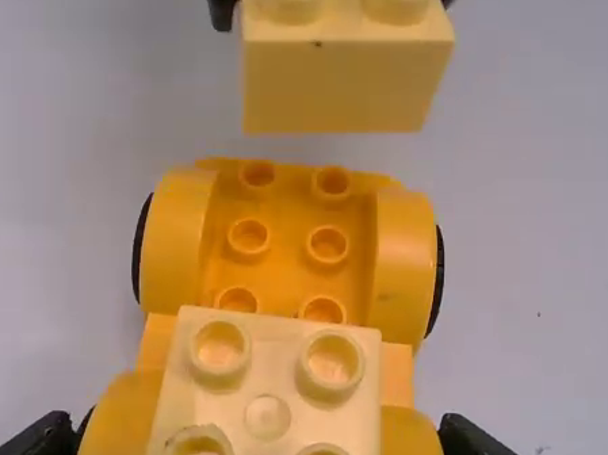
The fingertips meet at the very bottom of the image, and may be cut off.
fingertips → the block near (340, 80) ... 2.5 in.
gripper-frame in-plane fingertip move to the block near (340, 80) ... Right by 0.5 in; up by 2.4 in.
